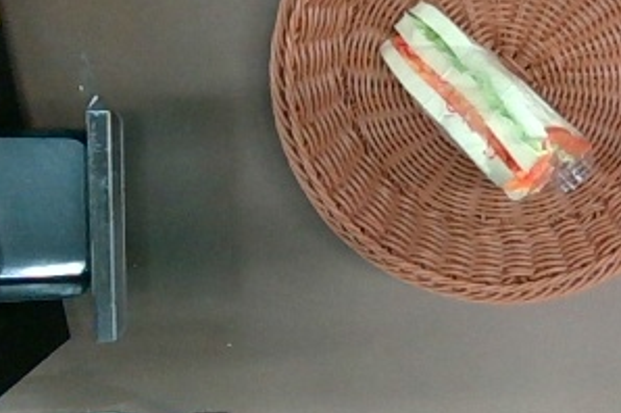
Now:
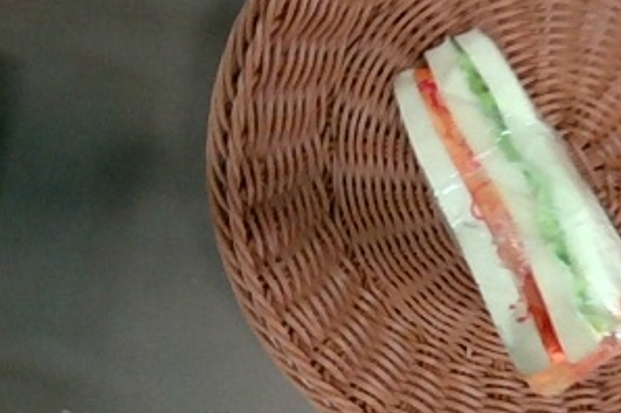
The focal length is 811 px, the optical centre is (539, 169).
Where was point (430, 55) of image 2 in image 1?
[397, 26]
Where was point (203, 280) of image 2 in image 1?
[295, 225]
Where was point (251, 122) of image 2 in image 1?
[299, 101]
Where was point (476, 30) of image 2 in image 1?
[421, 1]
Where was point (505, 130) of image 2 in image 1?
[454, 56]
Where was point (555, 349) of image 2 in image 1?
[516, 169]
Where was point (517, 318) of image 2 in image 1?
[489, 157]
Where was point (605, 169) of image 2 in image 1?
[531, 67]
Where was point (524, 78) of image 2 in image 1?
[461, 23]
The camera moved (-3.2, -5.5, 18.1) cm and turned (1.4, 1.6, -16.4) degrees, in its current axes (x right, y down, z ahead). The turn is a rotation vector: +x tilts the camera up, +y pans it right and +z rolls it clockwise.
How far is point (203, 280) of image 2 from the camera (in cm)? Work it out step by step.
In image 1: (295, 225)
Lens distortion: small
With the camera's turn undone = (295, 225) rotated by (-1.4, -1.6, 16.4) degrees = (261, 170)
Parallax in y = 170 - 280 = -110 px
Pixels from centre = 170 - 169 = 1 px
Depth = (focal length · move down - pixels from centre · move ahead) / parallax = (811 · (-5.5) - 1 · 18.1) / (-110) = (-4460.5 - 18.1) / (-110) = -4478.6 / (-110) = 40.7 cm
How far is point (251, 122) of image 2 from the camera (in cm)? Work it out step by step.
In image 1: (299, 101)
Lens distortion: small
With the camera's turn undone = (299, 101) rotated by (-1.4, -1.6, 16.4) degrees = (302, 52)
Parallax in y = 52 - 122 = -70 px
Pixels from centre = 52 - 169 = -117 px
Depth = (focal length · move down - pixels from centre · move ahead) / parallax = (811 · (-5.5) - (-117) · 18.1) / (-70) = (-4460.5 - (-2117.7)) / (-70) = -2342.8 / (-70) = 33.5 cm
